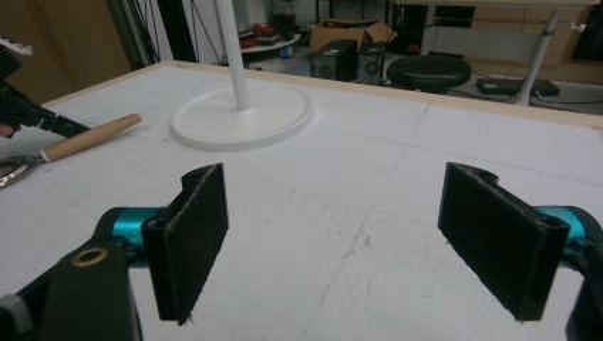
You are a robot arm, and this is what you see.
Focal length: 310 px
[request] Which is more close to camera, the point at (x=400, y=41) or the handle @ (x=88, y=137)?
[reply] the handle @ (x=88, y=137)
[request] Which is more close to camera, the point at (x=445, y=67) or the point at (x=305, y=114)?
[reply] the point at (x=305, y=114)
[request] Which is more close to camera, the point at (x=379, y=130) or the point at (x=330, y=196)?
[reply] the point at (x=330, y=196)
